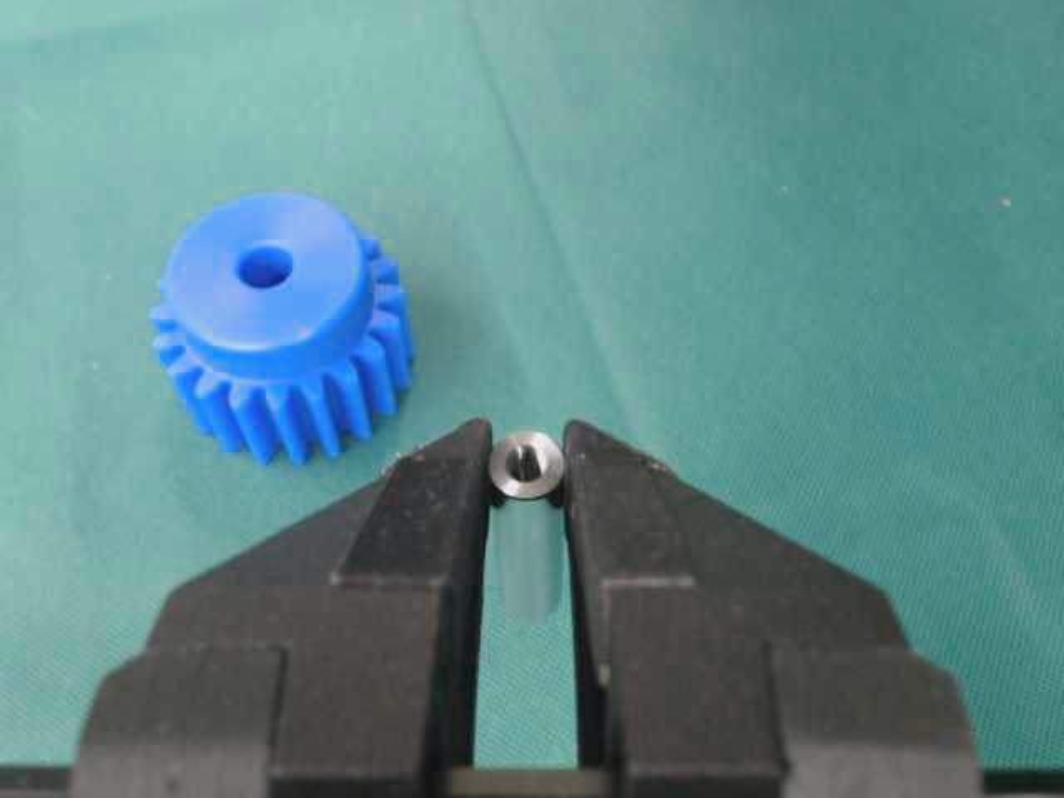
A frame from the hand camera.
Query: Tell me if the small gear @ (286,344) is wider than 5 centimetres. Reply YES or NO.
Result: YES
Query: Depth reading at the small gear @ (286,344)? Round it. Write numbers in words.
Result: Twenty-five centimetres
